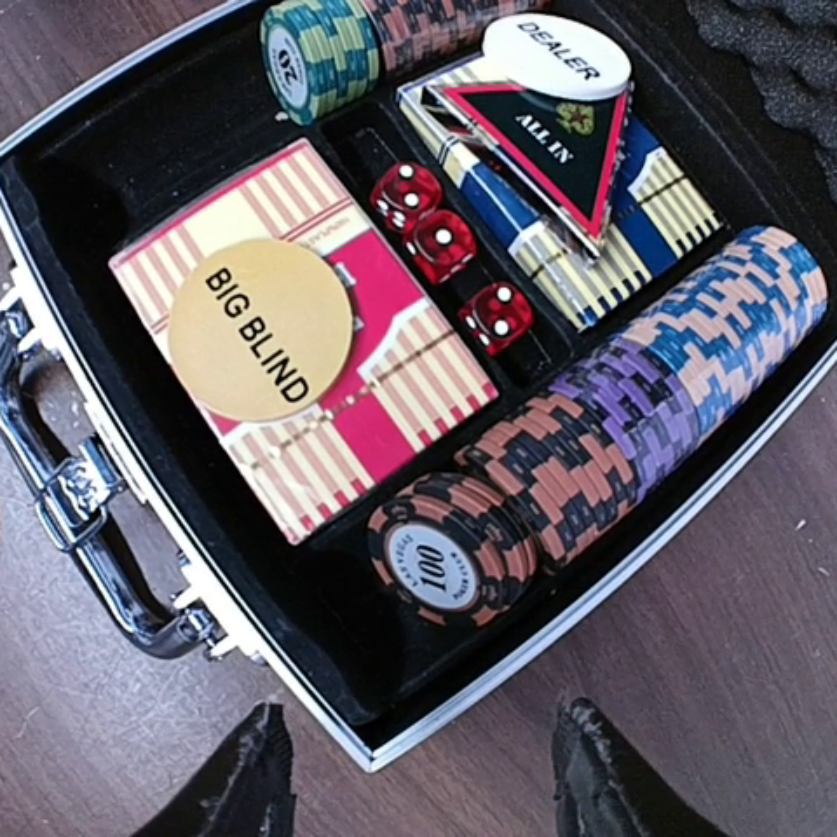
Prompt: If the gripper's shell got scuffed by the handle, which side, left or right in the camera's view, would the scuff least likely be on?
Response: right

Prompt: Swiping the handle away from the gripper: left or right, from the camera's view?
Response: left

